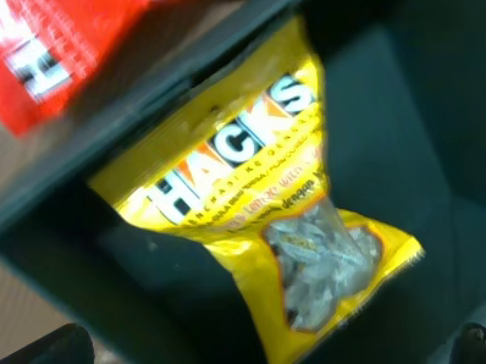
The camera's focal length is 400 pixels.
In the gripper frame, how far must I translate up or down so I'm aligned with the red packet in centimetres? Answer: up 7
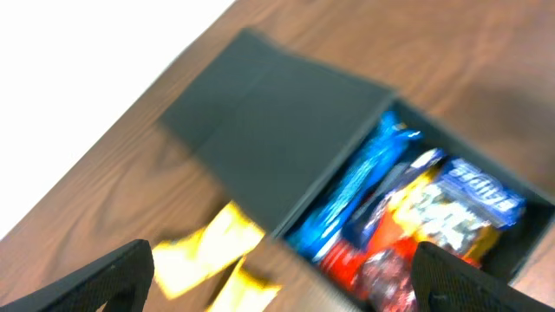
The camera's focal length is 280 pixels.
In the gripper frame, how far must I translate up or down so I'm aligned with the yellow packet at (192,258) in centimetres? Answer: down 18
